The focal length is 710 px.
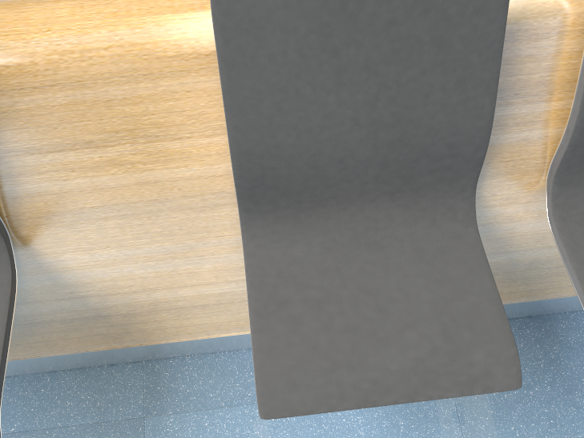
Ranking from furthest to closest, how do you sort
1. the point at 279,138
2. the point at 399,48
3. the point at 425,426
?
the point at 425,426 → the point at 279,138 → the point at 399,48

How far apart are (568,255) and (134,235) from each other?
2.93 ft

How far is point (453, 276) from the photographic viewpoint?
4.65 ft

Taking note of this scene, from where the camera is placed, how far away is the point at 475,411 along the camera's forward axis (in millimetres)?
1668

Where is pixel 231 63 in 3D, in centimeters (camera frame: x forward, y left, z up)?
(120, 10, 26)

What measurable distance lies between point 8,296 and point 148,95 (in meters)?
0.51

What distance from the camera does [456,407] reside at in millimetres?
1675

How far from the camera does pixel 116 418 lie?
1.67 metres

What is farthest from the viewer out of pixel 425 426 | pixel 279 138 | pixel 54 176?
pixel 425 426

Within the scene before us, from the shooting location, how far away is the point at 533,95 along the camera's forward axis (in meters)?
1.38

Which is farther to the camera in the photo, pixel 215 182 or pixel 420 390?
pixel 215 182

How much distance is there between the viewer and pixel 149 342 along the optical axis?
1.71 metres

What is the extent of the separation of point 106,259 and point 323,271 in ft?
1.56

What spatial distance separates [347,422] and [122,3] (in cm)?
104

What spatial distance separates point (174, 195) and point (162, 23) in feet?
1.16

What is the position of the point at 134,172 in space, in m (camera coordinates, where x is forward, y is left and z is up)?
(1.40, 0.31, 0.09)

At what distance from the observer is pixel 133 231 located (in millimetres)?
1489

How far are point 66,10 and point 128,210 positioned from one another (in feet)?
1.33

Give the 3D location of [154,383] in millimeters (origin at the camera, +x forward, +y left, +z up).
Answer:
(1716, 335, -401)

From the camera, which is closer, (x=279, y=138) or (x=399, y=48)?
(x=399, y=48)

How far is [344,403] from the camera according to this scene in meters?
1.29

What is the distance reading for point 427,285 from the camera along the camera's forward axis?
141cm

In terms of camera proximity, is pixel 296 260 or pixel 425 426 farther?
pixel 425 426
